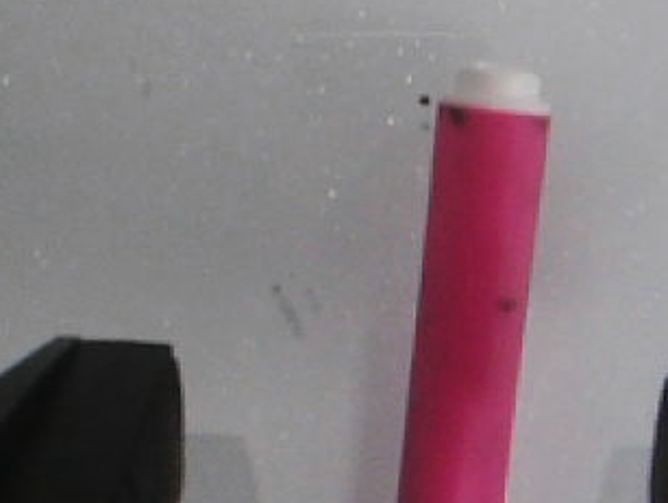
(1) Depth estimate for pixel (72,79), please. I need it in m. Round it. Tell me briefly.
Solution: Looks like 0.16 m.
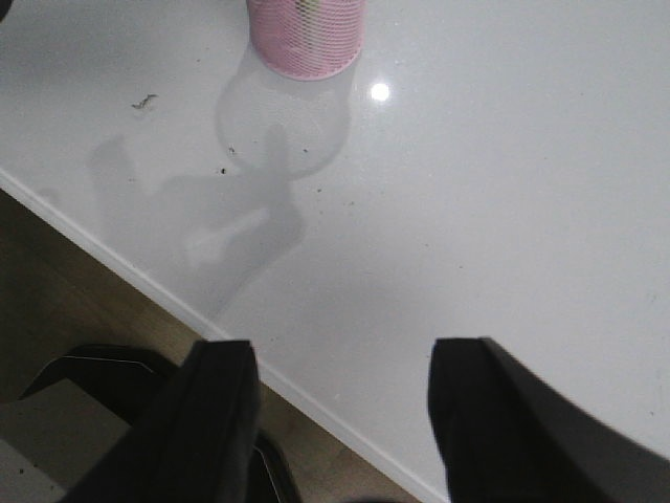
(2) Depth estimate for pixel (396,390), please. I need it in m. Round it. Tell me briefly.
Solution: Looks like 0.31 m.
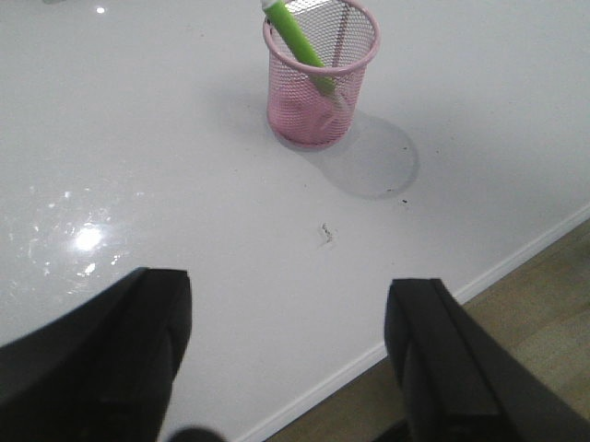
(3) Depth estimate for pixel (152,203), please. I need it in m. Round it. Tell me briefly.
Solution: Looks like 0.37 m.
